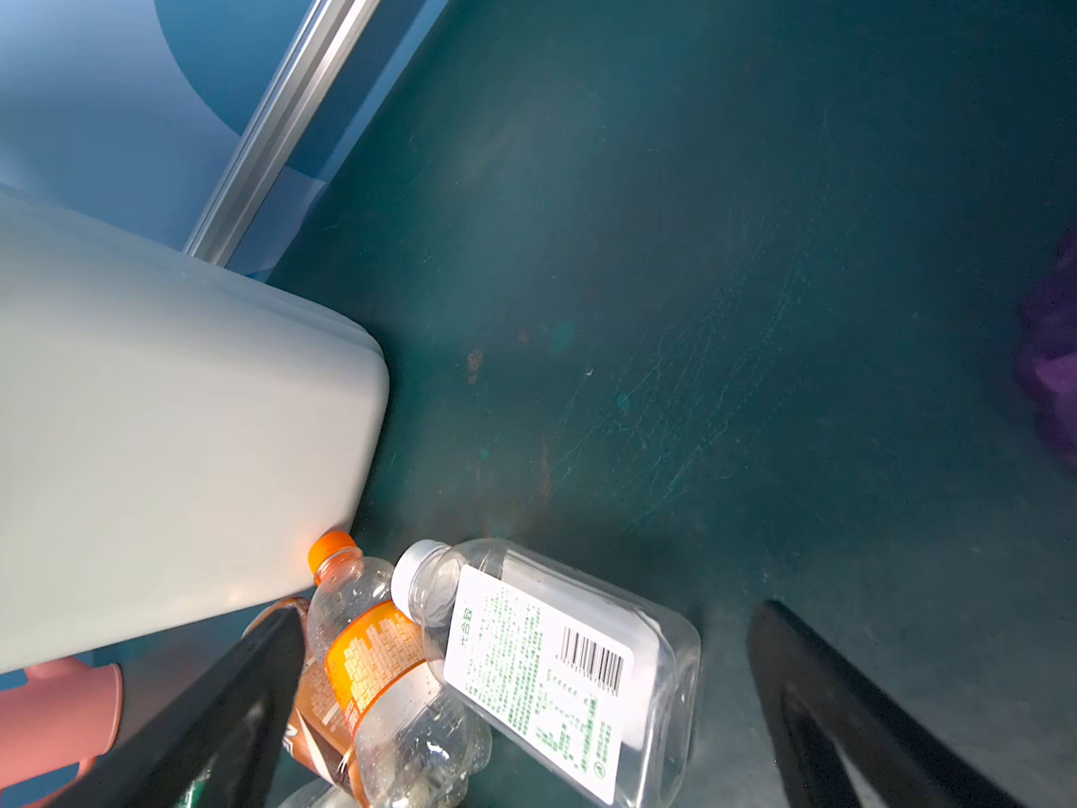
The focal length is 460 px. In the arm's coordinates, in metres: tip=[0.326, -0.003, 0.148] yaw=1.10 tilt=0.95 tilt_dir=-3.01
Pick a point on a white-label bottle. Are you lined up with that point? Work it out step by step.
White-label bottle: at (572, 662)
Where the gripper would land if lowered straight down: (702, 560)
Gap right in the picture ~ -0.044 m
Gap up in the picture ~ -0.036 m
Picture right, in the arm's axes = (cos(yaw), sin(yaw)) = (cos(1.10), sin(1.10)) = (0.454, 0.891)
Picture up, in the arm's axes = (-sin(yaw), cos(yaw)) = (-0.891, 0.454)
Move = gap right * picture right + gap up * picture up = -0.044 * (0.454, 0.891) + (-0.036) * (-0.891, 0.454) = (0.012, -0.056) m
New position = tip + move = (0.326, -0.003) + (0.012, -0.056) = (0.338, -0.059) m
Length of the move = sqrt(0.012**2 + (-0.056)**2) = 0.057 m
Lined up (within 0.02 m)? 0.057 >= 0.02, so no
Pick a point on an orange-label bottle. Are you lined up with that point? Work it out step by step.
Orange-label bottle: at (377, 650)
Where the gripper would land if lowered straight down: (702, 560)
Gap right in the picture ~ -0.157 m
Gap up in the picture ~ -0.047 m
Picture right, in the arm's axes = (cos(yaw), sin(yaw)) = (cos(1.10), sin(1.10)) = (0.454, 0.891)
Picture up, in the arm's axes = (-sin(yaw), cos(yaw)) = (-0.891, 0.454)
Move = gap right * picture right + gap up * picture up = -0.157 * (0.454, 0.891) + (-0.047) * (-0.891, 0.454) = (-0.029, -0.161) m
New position = tip + move = (0.326, -0.003) + (-0.029, -0.161) = (0.297, -0.164) m
Length of the move = sqrt((-0.029)**2 + (-0.161)**2) = 0.164 m
Lined up (within 0.02 m)? 0.164 >= 0.02, so no
